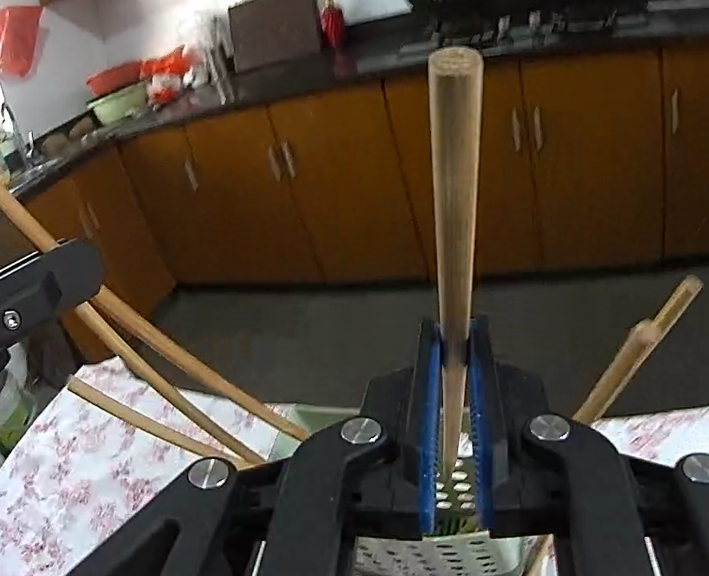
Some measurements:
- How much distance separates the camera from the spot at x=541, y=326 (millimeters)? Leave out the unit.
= 1361
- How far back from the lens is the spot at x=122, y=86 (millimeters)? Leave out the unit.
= 1989
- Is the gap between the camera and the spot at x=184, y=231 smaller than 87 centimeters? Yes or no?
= no
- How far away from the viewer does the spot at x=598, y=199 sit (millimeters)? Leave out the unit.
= 1264
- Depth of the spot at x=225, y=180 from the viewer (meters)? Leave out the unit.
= 1.665
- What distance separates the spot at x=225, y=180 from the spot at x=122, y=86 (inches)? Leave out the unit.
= 35.2
